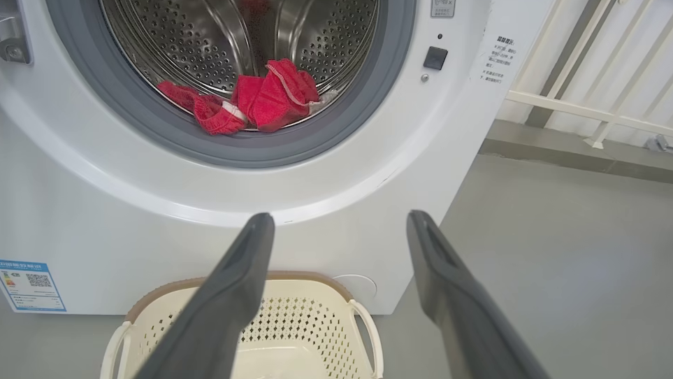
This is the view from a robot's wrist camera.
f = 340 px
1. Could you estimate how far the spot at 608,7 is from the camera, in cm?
That's 102.6cm.
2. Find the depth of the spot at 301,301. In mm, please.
Estimated at 519mm.
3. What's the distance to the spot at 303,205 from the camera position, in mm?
450mm from the camera.
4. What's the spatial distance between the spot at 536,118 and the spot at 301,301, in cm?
Best guess: 130.3cm.
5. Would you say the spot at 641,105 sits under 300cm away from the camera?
Yes.
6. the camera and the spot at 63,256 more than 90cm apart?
No.
